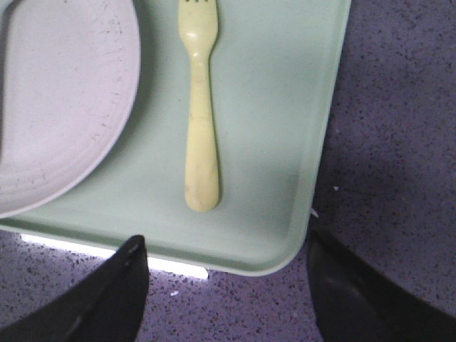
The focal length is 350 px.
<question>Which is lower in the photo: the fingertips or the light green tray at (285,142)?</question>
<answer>The fingertips</answer>
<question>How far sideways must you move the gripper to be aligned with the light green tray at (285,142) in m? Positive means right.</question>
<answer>0.036</answer>
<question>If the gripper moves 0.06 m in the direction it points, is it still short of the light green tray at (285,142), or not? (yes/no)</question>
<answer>Yes</answer>
